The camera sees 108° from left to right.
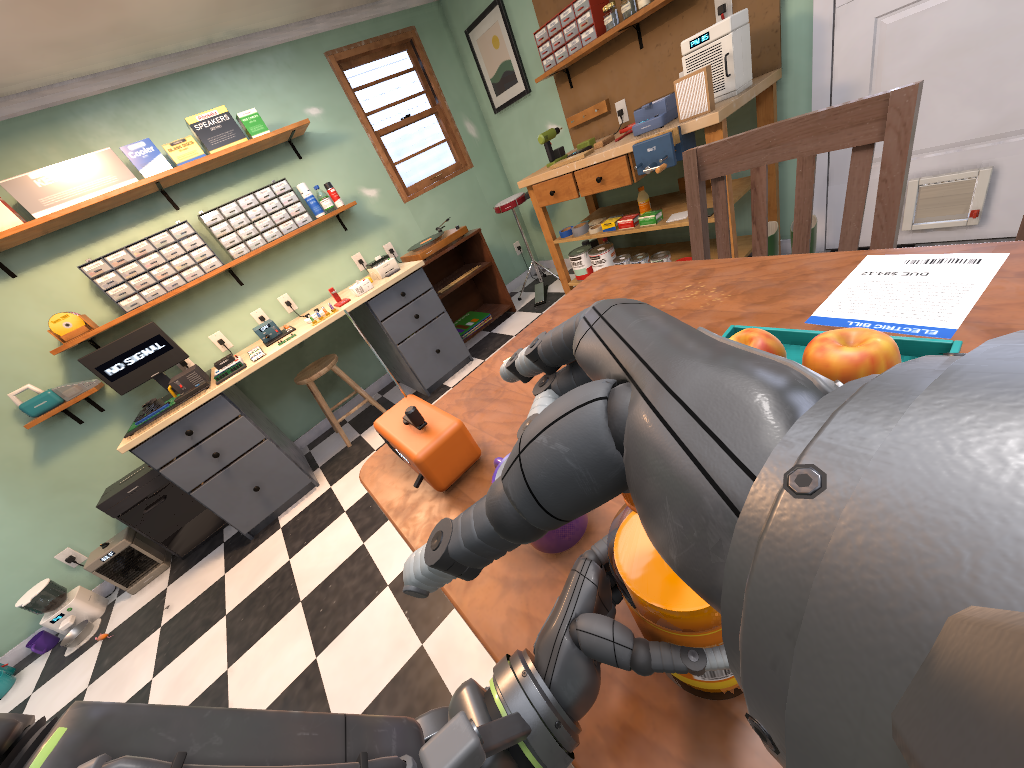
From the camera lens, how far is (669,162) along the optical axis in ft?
5.143

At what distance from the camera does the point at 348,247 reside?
2.587m

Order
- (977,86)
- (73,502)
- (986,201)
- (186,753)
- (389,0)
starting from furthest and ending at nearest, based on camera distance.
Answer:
(389,0) → (73,502) → (986,201) → (977,86) → (186,753)

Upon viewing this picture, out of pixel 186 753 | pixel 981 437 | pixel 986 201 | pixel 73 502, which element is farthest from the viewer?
pixel 73 502

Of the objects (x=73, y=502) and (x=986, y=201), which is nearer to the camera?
(x=986, y=201)

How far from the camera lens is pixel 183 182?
6.651 ft

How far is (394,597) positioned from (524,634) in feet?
4.002

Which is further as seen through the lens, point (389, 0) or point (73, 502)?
point (389, 0)

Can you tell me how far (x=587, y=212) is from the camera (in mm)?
2882

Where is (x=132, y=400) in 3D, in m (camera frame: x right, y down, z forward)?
(-2.120, 0.092, 2.073)

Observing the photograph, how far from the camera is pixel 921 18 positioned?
1.332m

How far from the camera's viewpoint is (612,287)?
0.876 metres

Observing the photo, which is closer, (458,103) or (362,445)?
(362,445)

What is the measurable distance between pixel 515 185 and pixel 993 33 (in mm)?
2601

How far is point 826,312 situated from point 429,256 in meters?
2.459

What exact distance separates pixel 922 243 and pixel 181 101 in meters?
3.739

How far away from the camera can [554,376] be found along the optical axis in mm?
151

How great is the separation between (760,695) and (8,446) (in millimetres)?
3102

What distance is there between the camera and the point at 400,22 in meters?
2.512

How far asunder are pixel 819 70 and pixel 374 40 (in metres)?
2.545

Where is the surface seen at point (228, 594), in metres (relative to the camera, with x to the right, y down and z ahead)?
(-1.328, 0.986, 1.738)

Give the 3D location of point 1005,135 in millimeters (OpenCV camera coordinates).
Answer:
(1813, -913, 1363)

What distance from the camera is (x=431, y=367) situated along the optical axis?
2438 millimetres
